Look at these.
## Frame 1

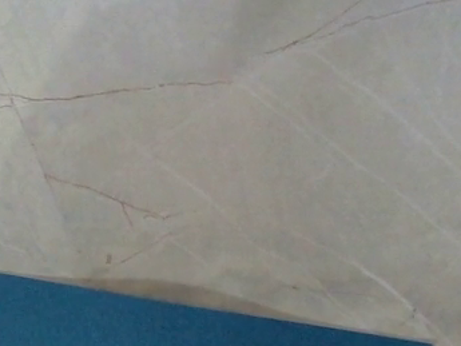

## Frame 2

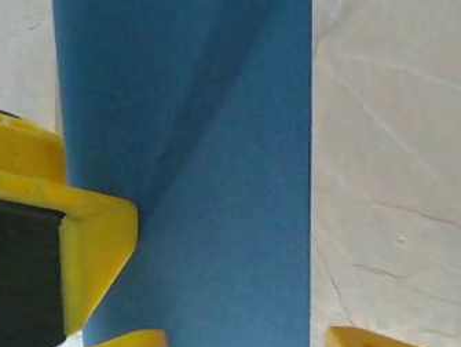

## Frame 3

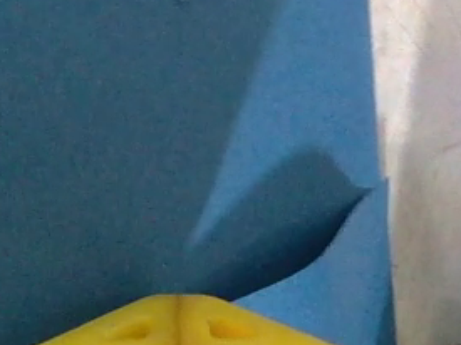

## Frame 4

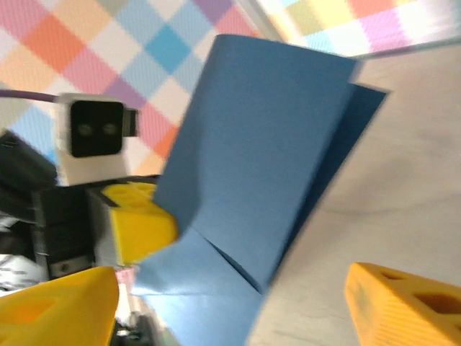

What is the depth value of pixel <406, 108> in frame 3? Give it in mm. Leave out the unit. 147
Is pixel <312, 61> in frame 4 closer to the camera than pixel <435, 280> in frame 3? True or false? True
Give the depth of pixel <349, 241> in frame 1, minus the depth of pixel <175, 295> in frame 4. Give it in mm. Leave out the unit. -77
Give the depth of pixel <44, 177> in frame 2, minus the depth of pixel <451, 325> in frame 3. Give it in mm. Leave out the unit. 27
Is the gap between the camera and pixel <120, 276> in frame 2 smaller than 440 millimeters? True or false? True
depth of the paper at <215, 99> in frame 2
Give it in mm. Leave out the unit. 153
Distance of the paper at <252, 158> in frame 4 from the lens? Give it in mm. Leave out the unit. 128
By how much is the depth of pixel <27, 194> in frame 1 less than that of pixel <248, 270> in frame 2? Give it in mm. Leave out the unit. 51
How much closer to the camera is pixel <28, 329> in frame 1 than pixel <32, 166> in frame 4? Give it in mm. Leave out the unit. 135
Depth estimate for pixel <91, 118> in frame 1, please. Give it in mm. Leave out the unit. 104
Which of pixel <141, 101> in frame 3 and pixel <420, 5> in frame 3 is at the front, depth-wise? pixel <141, 101> in frame 3
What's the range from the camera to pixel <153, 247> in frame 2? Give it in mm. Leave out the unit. 175
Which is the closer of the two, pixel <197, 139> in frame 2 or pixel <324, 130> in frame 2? pixel <324, 130> in frame 2
